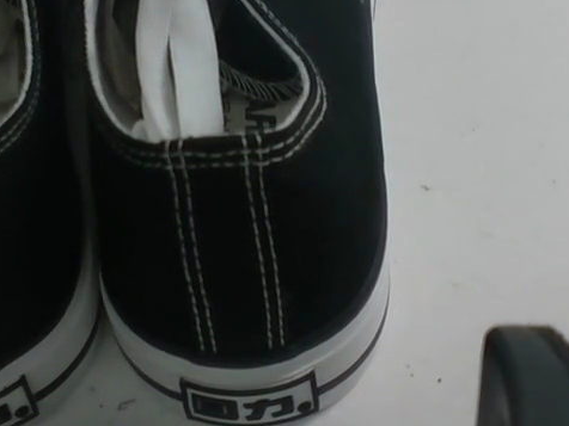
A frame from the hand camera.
Find the distance between pixel x=528, y=2 and the camera.
Answer: 34.9 cm
Find the distance between pixel x=44, y=244 and the camera.
Answer: 23.3 cm
Find the distance between pixel x=195, y=220 and the camera.
Answer: 21.4 cm
Find the distance between pixel x=228, y=102 and the camera.
Answer: 25.0 cm
Find the distance between pixel x=19, y=174 and the camera.
Answer: 22.0 cm
